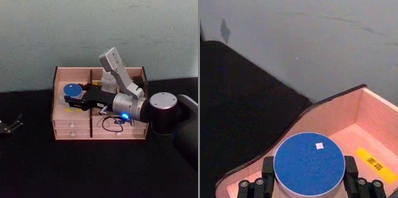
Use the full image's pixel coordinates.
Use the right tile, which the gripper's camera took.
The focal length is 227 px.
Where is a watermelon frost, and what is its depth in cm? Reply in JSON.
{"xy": [309, 163], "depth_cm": 14.4}
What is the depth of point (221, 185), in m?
0.211
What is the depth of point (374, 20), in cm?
29.8
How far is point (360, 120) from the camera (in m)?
0.284
